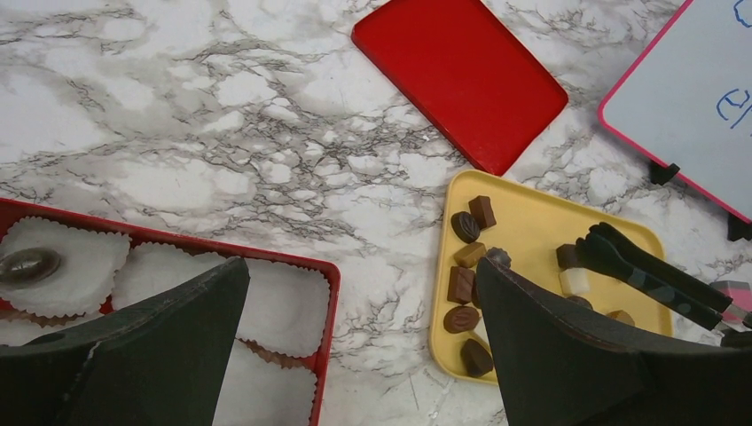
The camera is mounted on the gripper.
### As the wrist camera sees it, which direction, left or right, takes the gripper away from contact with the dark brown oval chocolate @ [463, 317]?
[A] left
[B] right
A

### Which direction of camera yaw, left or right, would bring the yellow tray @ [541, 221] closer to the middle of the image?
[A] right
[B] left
A

